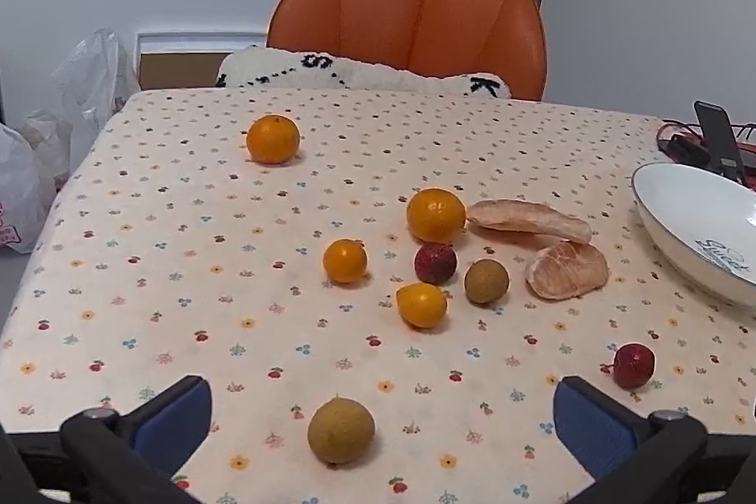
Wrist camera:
Query: The bowl seen at (x=736, y=245) should sit in the middle of the final image. Trimming is not allowed, only adding canvas: which side, left or right?
Result: Right.
Query: With zero at the image's left edge, would a horizontal ruler reading at the small red fruit seen at (x=633, y=366) exceed one at the bigger orange seen at (x=272, y=140)?
Result: Yes.
Query: From the camera's view, the bigger orange seen at (x=272, y=140) is on which side of the small red fruit seen at (x=633, y=366): left or right?
Result: Left.
